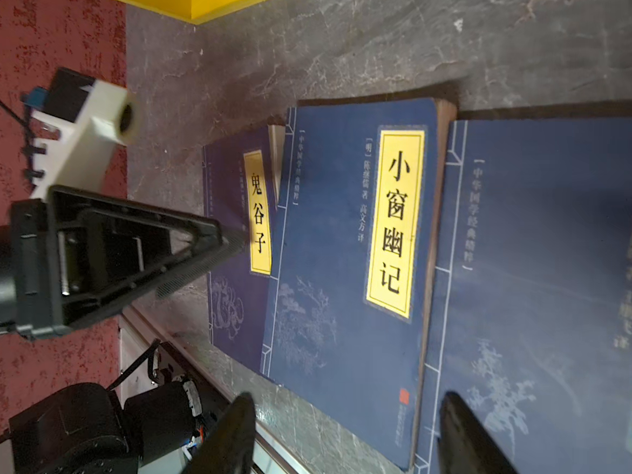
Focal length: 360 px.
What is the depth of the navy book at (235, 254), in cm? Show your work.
Physical span ≈ 18.9 cm
Endpoints: (230, 356), (243, 132)
Apparent span = √((243 - 230)² + (356 - 132)²) = 224 px
Distance = focal length × physical span / apparent span = 360 × 18.9 / 224 = 30.4 cm
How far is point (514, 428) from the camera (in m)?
0.160
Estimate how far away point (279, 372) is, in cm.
26.9
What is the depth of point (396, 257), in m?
0.201
